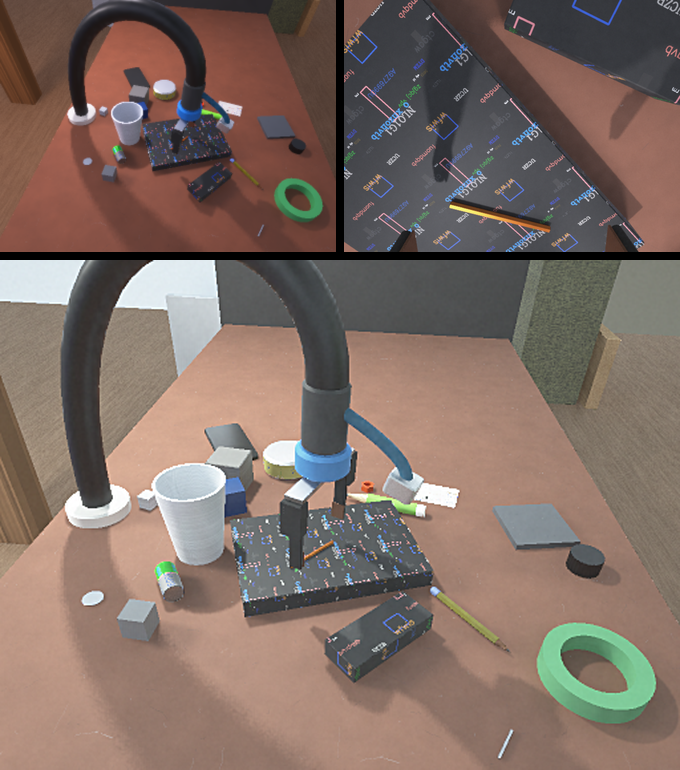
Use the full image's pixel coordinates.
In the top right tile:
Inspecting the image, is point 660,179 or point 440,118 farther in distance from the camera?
point 660,179

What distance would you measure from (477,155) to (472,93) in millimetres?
42

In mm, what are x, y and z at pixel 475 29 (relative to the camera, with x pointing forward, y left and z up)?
(147, 25, 65)

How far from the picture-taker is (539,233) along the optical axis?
16.6cm

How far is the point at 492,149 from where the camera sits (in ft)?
0.476

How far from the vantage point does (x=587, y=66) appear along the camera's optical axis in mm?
148

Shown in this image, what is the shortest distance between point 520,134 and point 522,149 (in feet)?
0.036

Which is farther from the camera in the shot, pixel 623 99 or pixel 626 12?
pixel 623 99

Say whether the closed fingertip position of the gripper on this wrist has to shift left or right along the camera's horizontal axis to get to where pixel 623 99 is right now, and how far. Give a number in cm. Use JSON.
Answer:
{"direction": "right", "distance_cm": 8.4}

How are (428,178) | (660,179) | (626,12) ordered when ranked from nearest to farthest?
(626,12), (428,178), (660,179)

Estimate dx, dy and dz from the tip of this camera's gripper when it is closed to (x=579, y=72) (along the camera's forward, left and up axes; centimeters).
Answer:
(3.5, -4.9, 10.2)

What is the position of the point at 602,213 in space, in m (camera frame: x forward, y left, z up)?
(0.163, -0.068, -0.066)

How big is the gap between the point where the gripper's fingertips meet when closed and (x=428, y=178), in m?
0.070

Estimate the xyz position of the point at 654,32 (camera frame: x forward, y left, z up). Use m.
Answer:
(0.127, -0.083, 0.054)

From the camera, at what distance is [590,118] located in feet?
0.549

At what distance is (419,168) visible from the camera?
14.8 cm

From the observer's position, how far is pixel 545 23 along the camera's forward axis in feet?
0.406

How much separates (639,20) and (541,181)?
0.378 ft

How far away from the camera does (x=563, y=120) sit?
167 millimetres

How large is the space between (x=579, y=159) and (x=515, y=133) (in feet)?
0.220

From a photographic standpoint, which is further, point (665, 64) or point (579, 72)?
point (579, 72)

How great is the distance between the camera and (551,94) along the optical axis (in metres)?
0.161

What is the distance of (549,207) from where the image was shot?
0.160 m

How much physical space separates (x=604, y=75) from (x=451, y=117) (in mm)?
111

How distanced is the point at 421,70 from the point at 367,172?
8.0 centimetres

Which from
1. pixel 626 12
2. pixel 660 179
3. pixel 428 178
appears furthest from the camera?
pixel 660 179
